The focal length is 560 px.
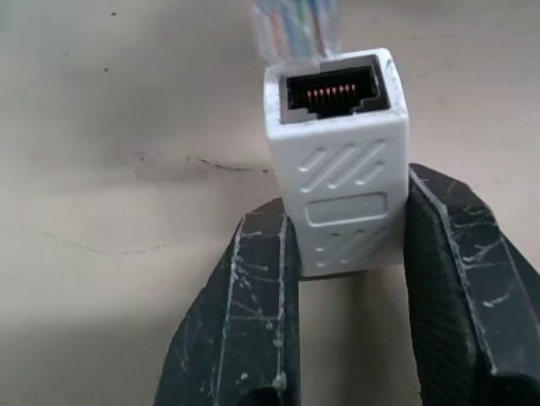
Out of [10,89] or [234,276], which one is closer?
[234,276]

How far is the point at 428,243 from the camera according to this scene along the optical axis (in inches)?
2.99

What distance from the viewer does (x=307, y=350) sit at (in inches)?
3.54

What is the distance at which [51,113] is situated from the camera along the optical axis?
0.125 metres

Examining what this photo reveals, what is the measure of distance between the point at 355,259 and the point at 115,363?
0.043 m

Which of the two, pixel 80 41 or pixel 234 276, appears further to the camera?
pixel 80 41

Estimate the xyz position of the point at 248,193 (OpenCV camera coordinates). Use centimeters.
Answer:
(-0.4, -0.2, 10.8)

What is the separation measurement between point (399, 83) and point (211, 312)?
41 mm

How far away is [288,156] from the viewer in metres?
0.079

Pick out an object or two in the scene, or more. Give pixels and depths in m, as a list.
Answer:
- white coupler (338, 153): 0.078 m

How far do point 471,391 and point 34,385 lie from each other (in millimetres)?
68

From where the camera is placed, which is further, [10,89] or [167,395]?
[10,89]

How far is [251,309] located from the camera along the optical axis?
6.6 cm

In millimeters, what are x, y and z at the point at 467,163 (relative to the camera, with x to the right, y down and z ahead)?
(39, -8, 106)

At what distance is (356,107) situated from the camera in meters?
0.081

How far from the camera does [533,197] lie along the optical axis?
10.1 cm

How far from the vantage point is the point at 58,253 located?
0.344 feet

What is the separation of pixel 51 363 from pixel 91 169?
0.040 meters
